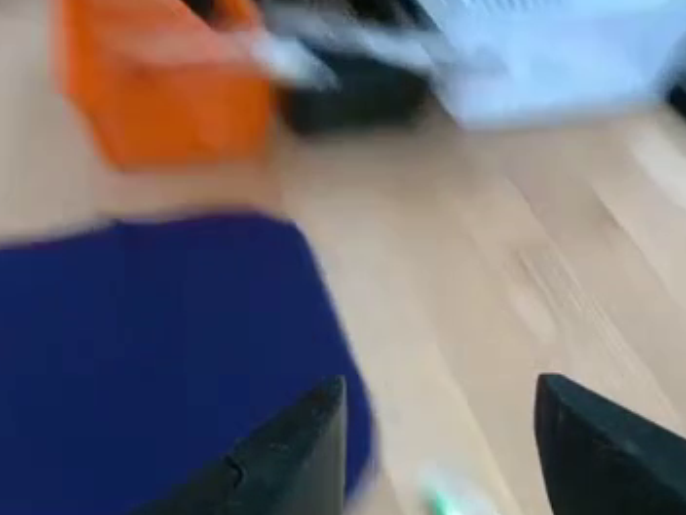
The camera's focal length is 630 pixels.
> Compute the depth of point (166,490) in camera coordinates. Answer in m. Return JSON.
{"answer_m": 0.24}
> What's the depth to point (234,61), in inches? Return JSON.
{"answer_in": 13}
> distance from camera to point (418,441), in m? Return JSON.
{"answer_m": 0.26}
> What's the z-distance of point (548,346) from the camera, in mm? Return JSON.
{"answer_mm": 301}
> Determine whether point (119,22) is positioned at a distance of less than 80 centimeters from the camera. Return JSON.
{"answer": true}
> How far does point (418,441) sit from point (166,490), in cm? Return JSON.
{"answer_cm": 10}
